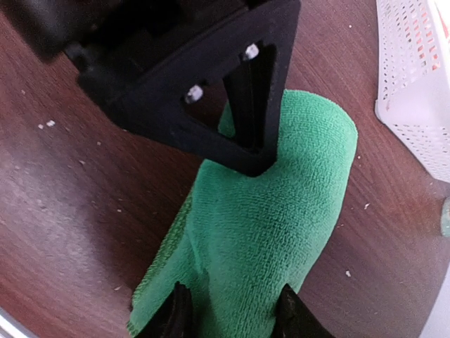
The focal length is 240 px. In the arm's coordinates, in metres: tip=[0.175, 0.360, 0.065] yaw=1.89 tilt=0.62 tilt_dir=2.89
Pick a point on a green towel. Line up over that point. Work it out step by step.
Green towel: at (246, 236)
Spot straight below the gripper: (232, 295)
Offset right in the picture ≈ 0.006 m
Offset up in the picture ≈ 0.027 m
Picture right, in the arm's axes = (cos(yaw), sin(yaw)) = (cos(1.89), sin(1.89)) = (-0.314, 0.949)
Picture up, in the arm's axes = (-sin(yaw), cos(yaw)) = (-0.949, -0.314)
Move = offset right · picture right + offset up · picture up = 0.006 · (-0.314, 0.949) + 0.027 · (-0.949, -0.314) = (-0.028, -0.003) m
New position = tip + move = (0.175, 0.360) + (-0.028, -0.003) = (0.147, 0.357) m
Distance to move = √((-0.028)² + (-0.003)²) = 0.028 m
Lined up to begin with (within 0.02 m)? 0.028 ≥ 0.02, so no
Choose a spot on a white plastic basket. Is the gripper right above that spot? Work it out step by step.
White plastic basket: at (413, 102)
Spot straight below the gripper: (232, 295)
Offset right in the picture ≈ 0.174 m
Offset up in the picture ≈ 0.116 m
Picture right, in the arm's axes = (cos(yaw), sin(yaw)) = (cos(1.89), sin(1.89)) = (-0.314, 0.949)
Picture up, in the arm's axes = (-sin(yaw), cos(yaw)) = (-0.949, -0.314)
Move = offset right · picture right + offset up · picture up = 0.174 · (-0.314, 0.949) + 0.116 · (-0.949, -0.314) = (-0.165, 0.129) m
New position = tip + move = (0.175, 0.360) + (-0.165, 0.129) = (0.010, 0.489) m
Distance to move = √((-0.165)² + 0.129²) = 0.209 m
Lined up (within 0.02 m)? 0.209 ≥ 0.02, so no
